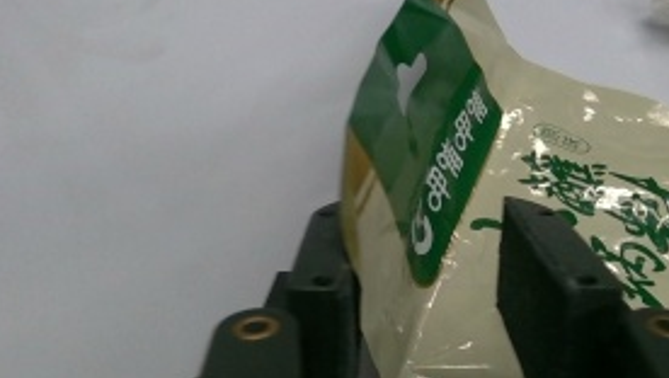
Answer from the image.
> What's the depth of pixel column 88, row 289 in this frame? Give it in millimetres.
130mm
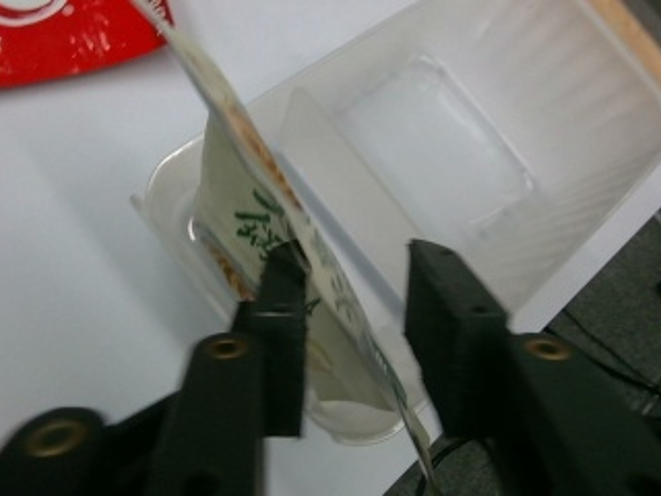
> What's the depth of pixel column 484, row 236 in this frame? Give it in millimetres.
287mm
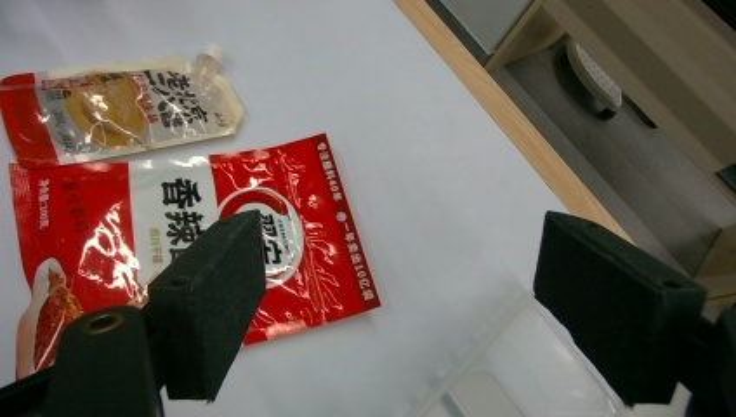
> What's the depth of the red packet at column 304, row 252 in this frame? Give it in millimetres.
294mm
